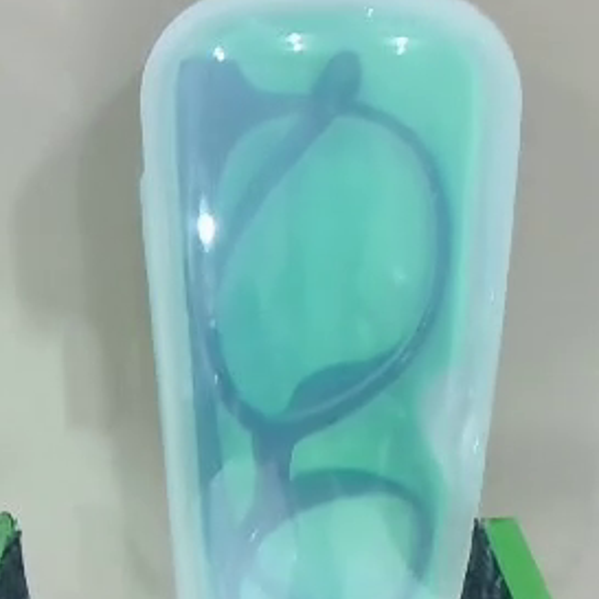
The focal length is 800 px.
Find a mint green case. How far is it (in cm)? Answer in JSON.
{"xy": [334, 119], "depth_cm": 12.6}
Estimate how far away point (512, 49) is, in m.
0.14
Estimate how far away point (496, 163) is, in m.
0.14
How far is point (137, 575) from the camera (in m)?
0.19
